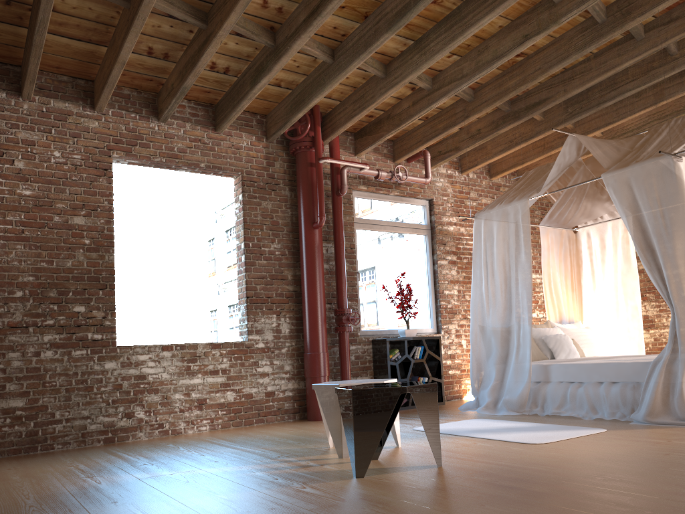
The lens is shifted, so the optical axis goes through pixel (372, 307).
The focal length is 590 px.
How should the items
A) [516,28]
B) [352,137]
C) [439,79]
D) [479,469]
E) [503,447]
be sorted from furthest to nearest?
[352,137], [439,79], [516,28], [503,447], [479,469]

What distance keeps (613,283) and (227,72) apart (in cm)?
487

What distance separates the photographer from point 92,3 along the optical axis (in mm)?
4453

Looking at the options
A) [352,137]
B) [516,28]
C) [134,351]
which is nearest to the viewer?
[516,28]

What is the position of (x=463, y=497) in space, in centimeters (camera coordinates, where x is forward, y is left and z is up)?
(269, -42, -86)

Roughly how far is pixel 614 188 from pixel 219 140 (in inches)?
155

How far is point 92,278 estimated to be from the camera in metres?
5.39

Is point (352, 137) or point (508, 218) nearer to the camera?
point (508, 218)

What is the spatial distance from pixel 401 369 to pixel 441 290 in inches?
52.2

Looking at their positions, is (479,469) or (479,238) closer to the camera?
(479,469)

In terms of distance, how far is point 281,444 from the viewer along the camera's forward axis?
468 centimetres

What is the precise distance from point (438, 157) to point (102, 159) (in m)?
4.08

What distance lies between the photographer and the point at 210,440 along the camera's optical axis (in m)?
5.21

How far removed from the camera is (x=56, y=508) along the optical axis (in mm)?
2945

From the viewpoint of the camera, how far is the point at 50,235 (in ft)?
17.1

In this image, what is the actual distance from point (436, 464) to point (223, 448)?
193 cm

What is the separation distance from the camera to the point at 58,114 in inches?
211

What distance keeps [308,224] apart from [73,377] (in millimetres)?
2737

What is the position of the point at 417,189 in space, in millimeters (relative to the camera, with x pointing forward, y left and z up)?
(7729, -585, 1558)

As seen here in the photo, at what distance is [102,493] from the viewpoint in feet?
10.6

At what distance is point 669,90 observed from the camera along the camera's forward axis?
6391 mm

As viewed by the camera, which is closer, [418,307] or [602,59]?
[602,59]

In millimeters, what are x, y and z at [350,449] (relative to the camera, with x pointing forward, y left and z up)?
(3322, 115, -795)
